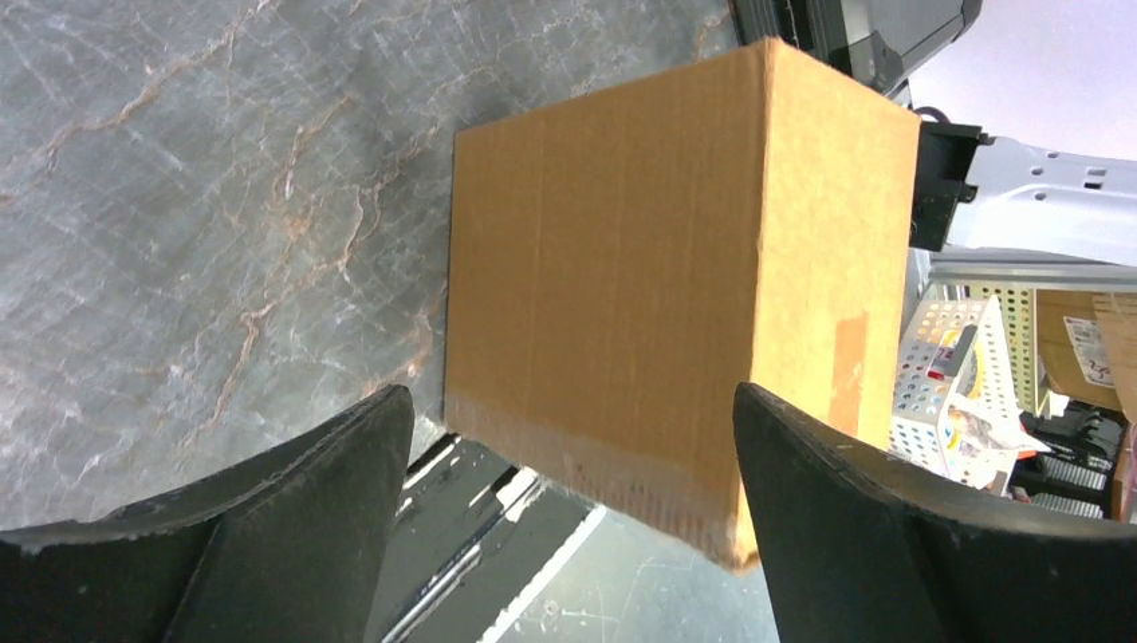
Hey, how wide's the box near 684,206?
21.2 cm.
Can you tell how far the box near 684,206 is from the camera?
19.0 cm.
